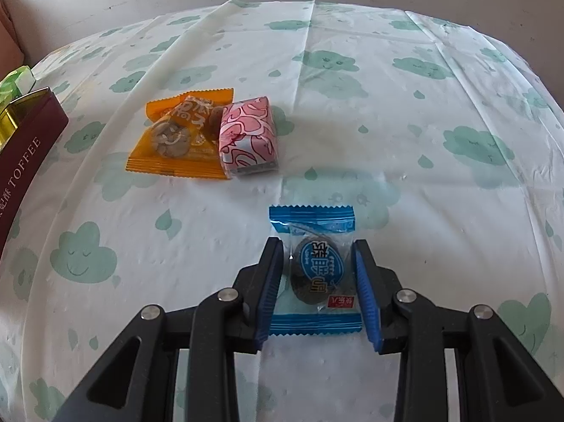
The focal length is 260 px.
| the pink packet located at (247, 139) width estimate | 3.3 cm |
| distance camera to the blue cookie packet located at (315, 266) | 10.4 cm |
| distance from camera to the orange packet located at (179, 139) | 14.5 cm |
